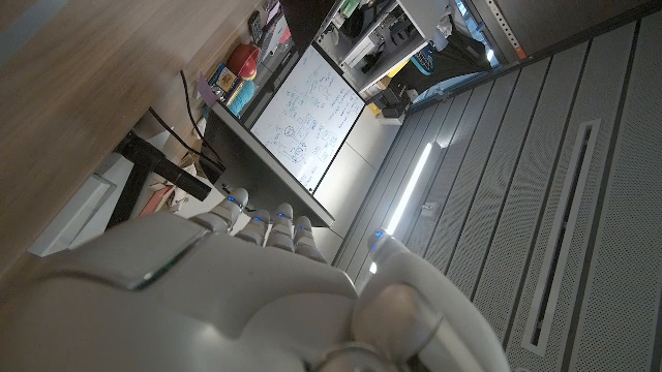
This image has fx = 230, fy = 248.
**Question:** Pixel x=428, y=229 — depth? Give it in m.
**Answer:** Around 1.755 metres.

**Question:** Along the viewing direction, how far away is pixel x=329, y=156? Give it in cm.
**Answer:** Estimated at 223.9 centimetres.

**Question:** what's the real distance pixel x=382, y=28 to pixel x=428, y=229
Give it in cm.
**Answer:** The distance is about 155.9 centimetres.

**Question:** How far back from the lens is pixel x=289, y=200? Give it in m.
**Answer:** I'd say 0.586 metres.

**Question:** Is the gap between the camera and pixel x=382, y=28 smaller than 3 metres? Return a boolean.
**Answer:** True

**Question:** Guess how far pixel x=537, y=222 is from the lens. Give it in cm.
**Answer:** I'd estimate 122.5 centimetres.

